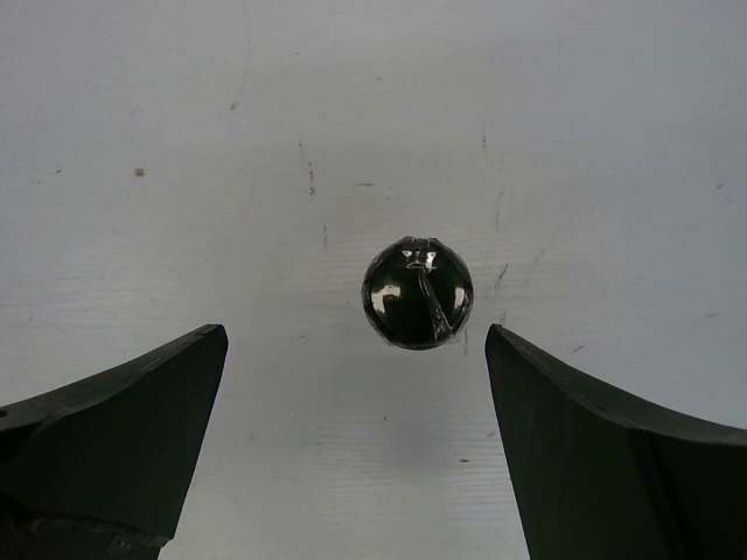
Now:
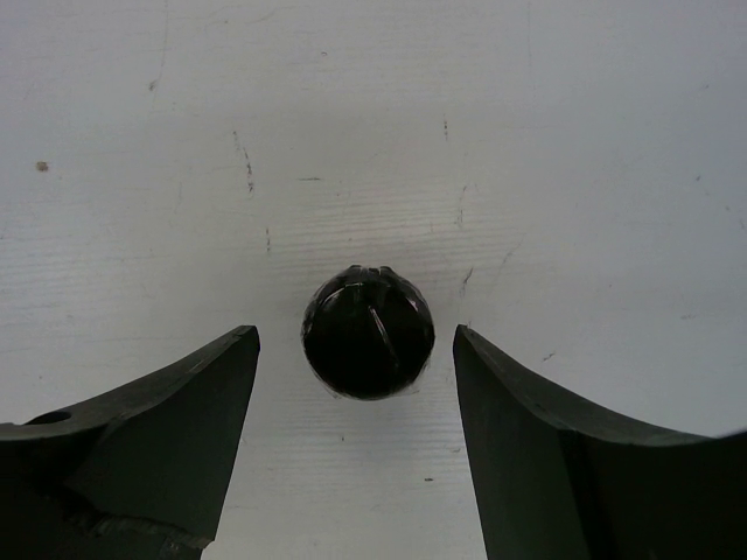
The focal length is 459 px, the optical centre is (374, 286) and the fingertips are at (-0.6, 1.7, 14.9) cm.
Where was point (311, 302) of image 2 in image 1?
[370, 267]
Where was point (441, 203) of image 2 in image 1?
[479, 207]
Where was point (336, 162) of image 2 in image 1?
[387, 170]
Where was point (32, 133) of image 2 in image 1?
[133, 145]
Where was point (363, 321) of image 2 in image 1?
[413, 284]
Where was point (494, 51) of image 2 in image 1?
[527, 77]
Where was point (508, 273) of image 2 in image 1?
[540, 270]
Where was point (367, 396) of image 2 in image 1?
[417, 343]
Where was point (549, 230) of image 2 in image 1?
[578, 232]
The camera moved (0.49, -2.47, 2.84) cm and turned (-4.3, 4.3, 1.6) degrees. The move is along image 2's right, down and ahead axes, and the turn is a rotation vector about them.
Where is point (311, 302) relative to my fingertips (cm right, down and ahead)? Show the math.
Same point in image 1: (370, 267)
Lens distortion: small
With the camera's turn undone = (370, 267) rotated by (4.3, -4.3, -1.6) degrees = (334, 233)
Shift in y = 233 - 302 = -69 px
Pixels from centre = 233 - 286 = -53 px
Depth = (focal length * move down - pixels from centre * move ahead) / shift = (459 * (-2.47) - (-53) * 2.84) / (-69) = (-1133.73 - (-150.52)) / (-69) = -983.21 / (-69) = 14.2 cm
Right of the camera = (x - centre x) * depth / focal length = (311 - 374) * 14.2 / 459 = -1.9 cm
Down from the camera = (y - centre y) * depth / focal length = (302 - 286) * 14.2 / 459 = 0.5 cm
Offset = (right, down, depth) - fingertips = (-1.9, 0.5, 14.2) - (-0.6, 1.7, 14.9) = (-1.3, -1.2, -0.7) cm
Between the fingers? maybe
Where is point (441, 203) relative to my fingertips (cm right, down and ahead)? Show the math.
Same point in image 1: (479, 207)
Lens distortion: small
With the camera's turn undone = (479, 207) rotated by (4.3, -4.3, -1.6) degrees = (442, 170)
Shift in y = 170 - 203 = -33 px
Pixels from centre = 170 - 286 = -116 px
Depth = (focal length * move down - pixels from centre * move ahead) / shift = (459 * (-2.47) - (-116) * 2.84) / (-33) = (-1133.73 - (-329.44)) / (-33) = -804.29 / (-33) = 24.4 cm
Right of the camera = (x - centre x) * depth / focal length = (441 - 374) * 24.4 / 459 = 3.6 cm
Down from the camera = (y - centre y) * depth / focal length = (203 - 286) * 24.4 / 459 = -4.4 cm
Offset = (right, down, depth) - fingertips = (3.6, -4.4, 24.4) - (-0.6, 1.7, 14.9) = (4.2, -6.1, 9.5) cm
Between the fingers? no
